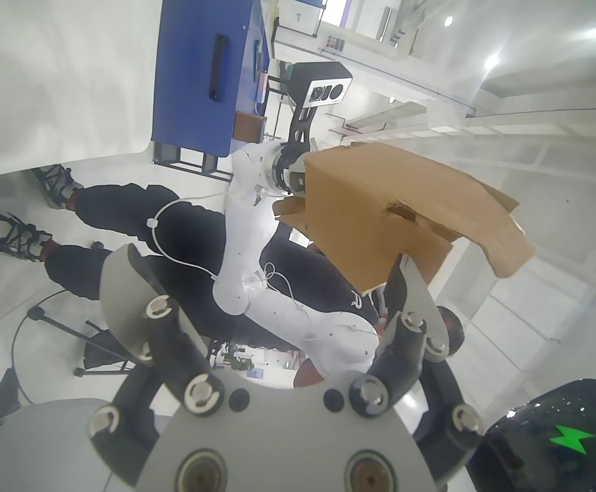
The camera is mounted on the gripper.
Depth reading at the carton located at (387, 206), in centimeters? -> It's roughly 12.1 cm from the lens.
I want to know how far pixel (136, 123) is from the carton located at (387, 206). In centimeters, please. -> Estimated: 51.6 cm.
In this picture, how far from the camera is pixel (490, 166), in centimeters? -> 441.4 cm.
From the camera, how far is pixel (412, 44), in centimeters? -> It's 452.4 cm away.
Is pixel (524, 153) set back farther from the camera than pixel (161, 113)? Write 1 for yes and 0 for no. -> 1
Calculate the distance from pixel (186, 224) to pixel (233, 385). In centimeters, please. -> They're about 75.6 cm apart.
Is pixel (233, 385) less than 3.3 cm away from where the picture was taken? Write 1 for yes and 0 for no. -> 0
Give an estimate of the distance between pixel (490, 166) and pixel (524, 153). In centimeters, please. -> Approximately 61.2 cm.
